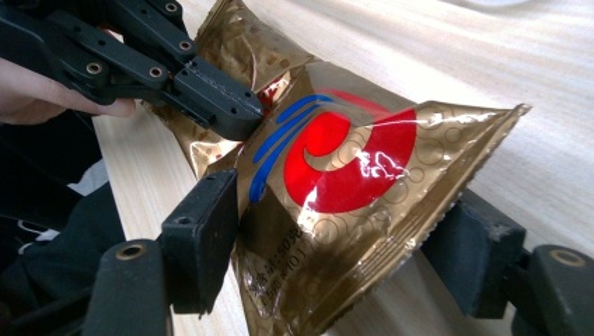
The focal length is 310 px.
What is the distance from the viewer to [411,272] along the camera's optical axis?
103 millimetres

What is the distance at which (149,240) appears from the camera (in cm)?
6.5

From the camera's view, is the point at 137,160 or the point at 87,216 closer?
the point at 137,160

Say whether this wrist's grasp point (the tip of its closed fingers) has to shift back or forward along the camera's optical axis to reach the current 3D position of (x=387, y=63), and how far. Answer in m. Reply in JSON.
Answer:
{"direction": "forward", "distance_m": 0.030}

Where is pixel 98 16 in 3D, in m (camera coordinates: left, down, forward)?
(0.091, -0.070, 0.140)

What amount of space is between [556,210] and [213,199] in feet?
0.328

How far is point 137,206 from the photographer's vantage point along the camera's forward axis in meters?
0.197

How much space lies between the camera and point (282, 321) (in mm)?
74

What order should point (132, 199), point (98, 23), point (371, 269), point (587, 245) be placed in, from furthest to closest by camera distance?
point (132, 199)
point (98, 23)
point (587, 245)
point (371, 269)

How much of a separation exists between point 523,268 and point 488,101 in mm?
73

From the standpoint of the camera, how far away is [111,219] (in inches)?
11.66

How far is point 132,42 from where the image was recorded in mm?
148

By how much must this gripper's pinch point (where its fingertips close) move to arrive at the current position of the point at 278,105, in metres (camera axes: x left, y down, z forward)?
(0.016, -0.032, 0.014)

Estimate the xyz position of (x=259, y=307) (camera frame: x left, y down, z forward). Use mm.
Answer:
(10, 38, 82)

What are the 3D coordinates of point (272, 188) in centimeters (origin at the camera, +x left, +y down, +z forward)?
(0.7, 0.6, 8.5)

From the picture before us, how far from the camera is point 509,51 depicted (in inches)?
4.57

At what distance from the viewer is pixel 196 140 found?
16.6 centimetres

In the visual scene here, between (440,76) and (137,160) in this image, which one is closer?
(440,76)

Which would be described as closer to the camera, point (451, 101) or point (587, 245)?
point (587, 245)

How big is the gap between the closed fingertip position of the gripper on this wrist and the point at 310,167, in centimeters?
3.6

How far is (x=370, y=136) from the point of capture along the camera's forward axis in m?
0.068

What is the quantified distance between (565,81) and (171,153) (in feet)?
0.658

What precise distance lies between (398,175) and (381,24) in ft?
0.390

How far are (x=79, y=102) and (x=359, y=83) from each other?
14.0 cm

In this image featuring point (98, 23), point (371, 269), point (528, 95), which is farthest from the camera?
point (98, 23)

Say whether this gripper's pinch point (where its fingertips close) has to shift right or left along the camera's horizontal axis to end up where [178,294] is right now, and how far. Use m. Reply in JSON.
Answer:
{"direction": "left", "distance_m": 0.035}

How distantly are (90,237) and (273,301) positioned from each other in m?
0.293
